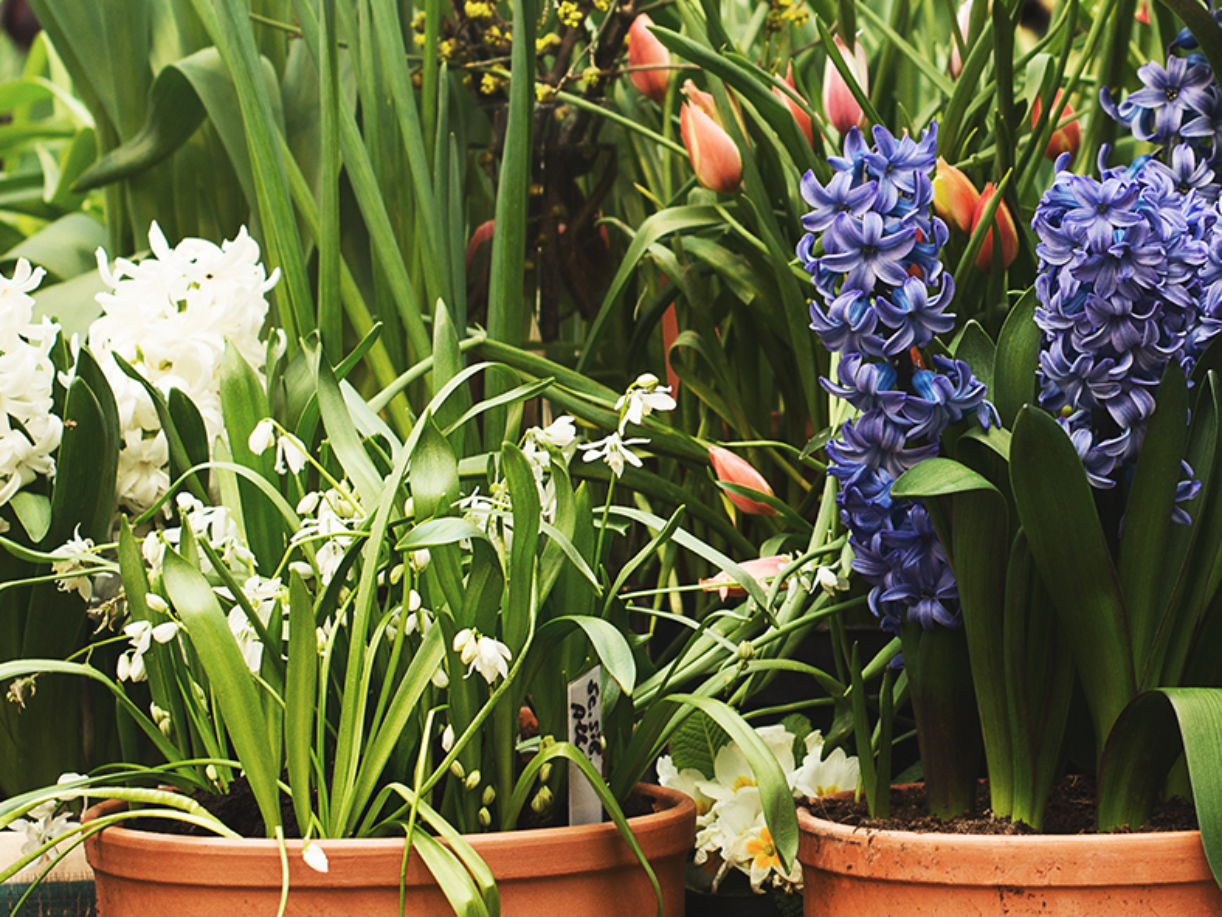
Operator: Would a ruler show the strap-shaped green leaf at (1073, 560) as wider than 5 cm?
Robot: no
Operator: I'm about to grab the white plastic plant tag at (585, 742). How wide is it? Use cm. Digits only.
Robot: 1.3
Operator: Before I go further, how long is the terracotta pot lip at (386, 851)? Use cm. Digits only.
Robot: 23.1
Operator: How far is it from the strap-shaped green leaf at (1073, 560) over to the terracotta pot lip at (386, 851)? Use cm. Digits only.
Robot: 28.3
